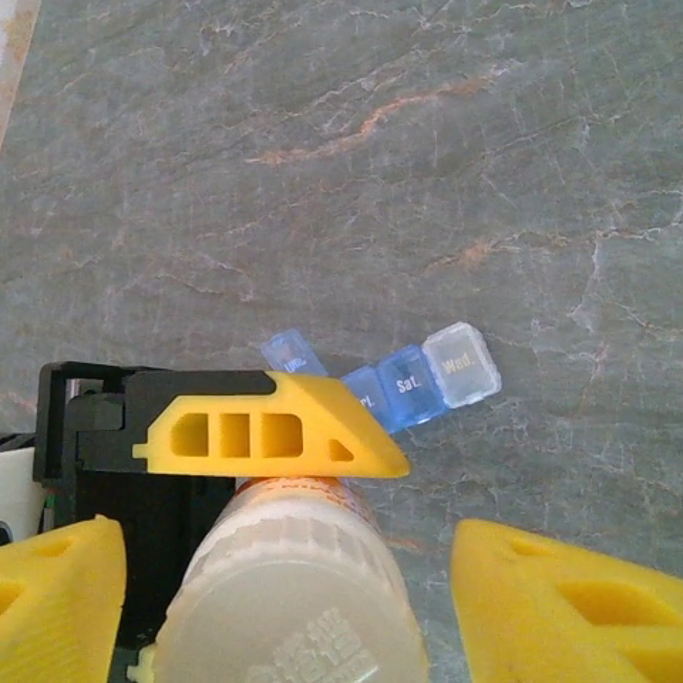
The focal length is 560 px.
With the gripper as reference, the containers at (424, 383) sits to the right.
